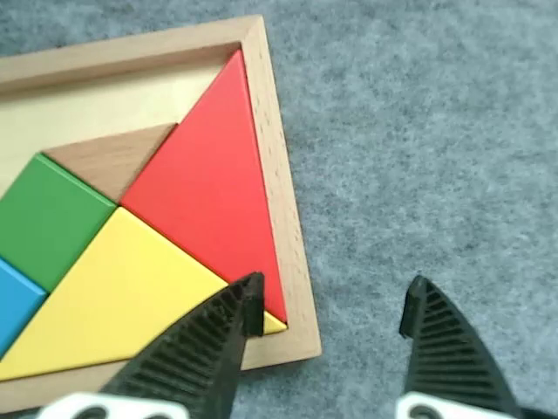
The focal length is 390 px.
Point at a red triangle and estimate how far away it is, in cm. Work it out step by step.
Position in the image: (198, 191)
Edges: (127, 208), (263, 186)
Size in pixels = √((263 − 127)² + (208 − 186)²) = 138 px
Actual size ≈ 4.7 cm
Distance = focal length × actual size ÷ size in pixels = 390 × 4.7 ÷ 138 = 13.3 cm
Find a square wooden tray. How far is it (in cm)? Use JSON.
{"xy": [68, 74], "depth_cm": 14.5}
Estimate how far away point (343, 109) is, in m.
0.149
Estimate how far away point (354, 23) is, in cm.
15.5
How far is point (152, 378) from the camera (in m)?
0.082
